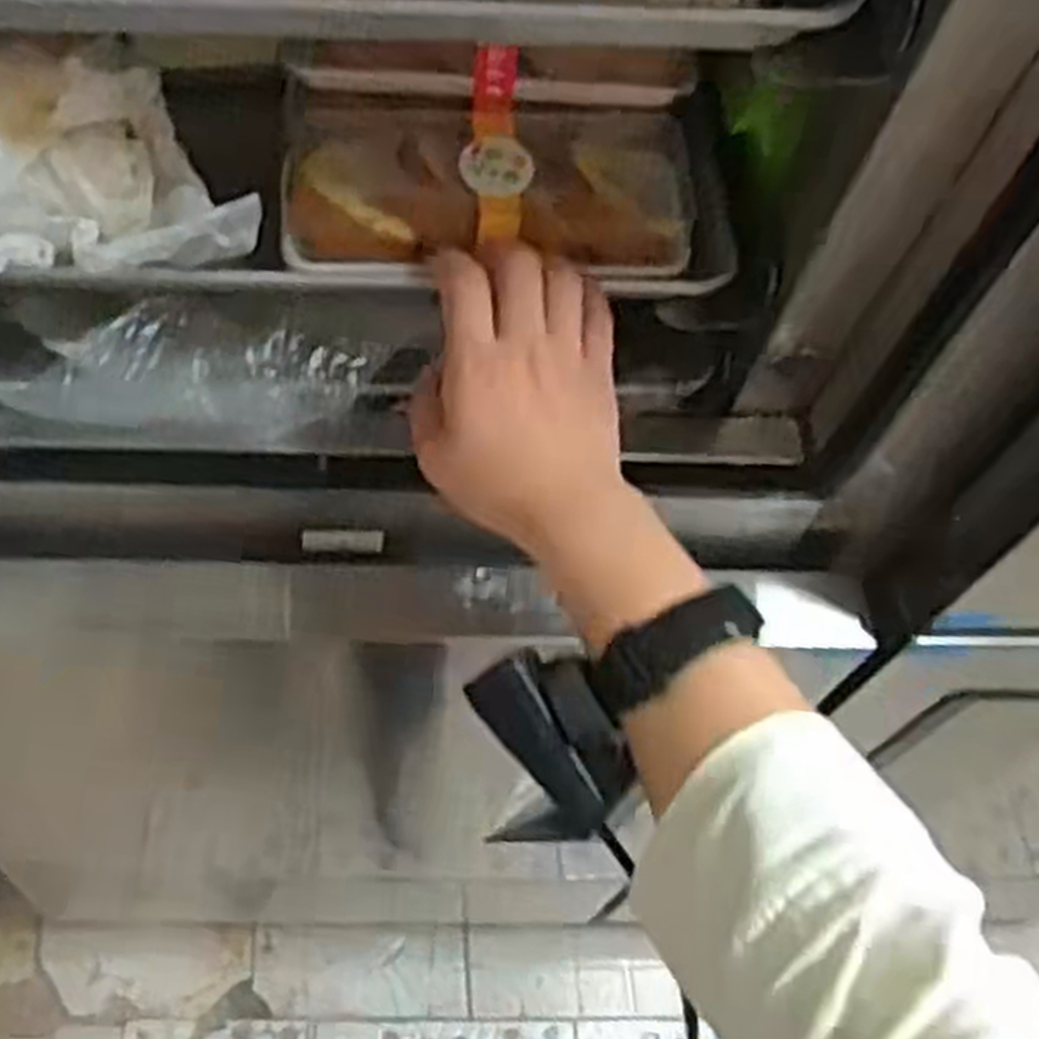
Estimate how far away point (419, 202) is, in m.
0.520
